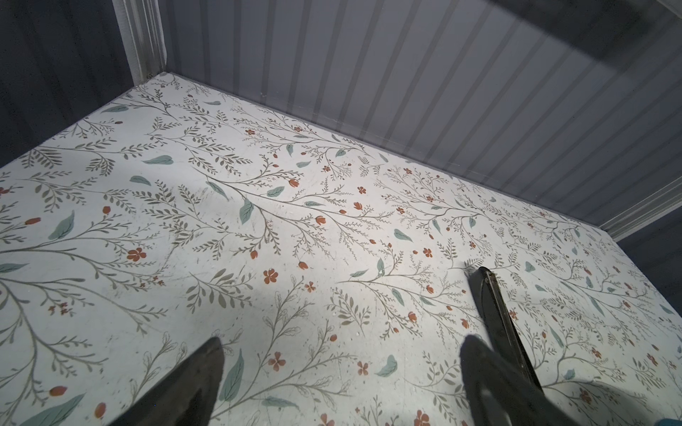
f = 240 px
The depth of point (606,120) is 49.9 cm.
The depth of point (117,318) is 19.8 cm.
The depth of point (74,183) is 25.7 cm.
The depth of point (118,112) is 34.1 cm.
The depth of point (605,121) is 50.1 cm.
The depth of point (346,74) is 47.3 cm.
